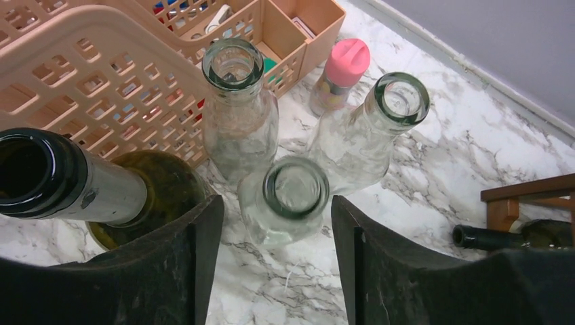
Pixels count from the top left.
What's the camera depth reading for pixel (434,95) in mm? Just the number.

446

How far into the scene is pixel (271,170), counting from the camera in mm? Just the number.

129

dist pixel (217,213) to pixel (271,170) in mm? Just the number.

31

Give the depth of pixel (493,40) relative to the camera. Report lengths in mm. Just the number.

425

Pixel (506,141) — depth in mm? Just the number.

440

Pixel (462,237) and pixel (217,213): which one is nearer to the camera?

pixel (217,213)

what is distance of pixel (275,216) to the camera
Report lengths in mm. Just the number.

127

